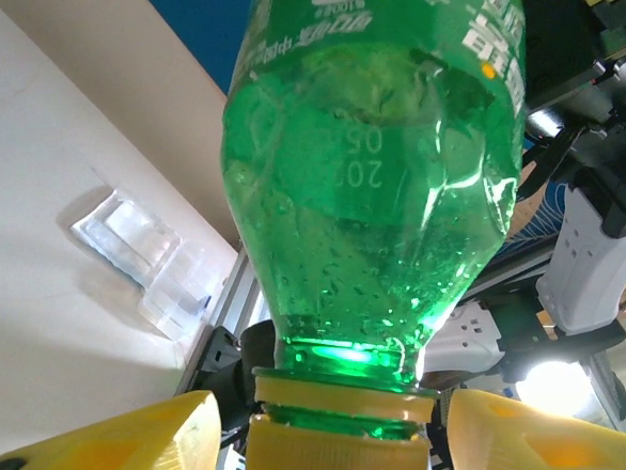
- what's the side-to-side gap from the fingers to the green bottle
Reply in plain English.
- 0.7 centimetres to the right, roughly.
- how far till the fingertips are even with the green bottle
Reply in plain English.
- About 0.9 centimetres along the axis.
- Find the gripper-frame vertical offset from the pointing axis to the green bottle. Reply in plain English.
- Nudge it 6.2 centimetres up.
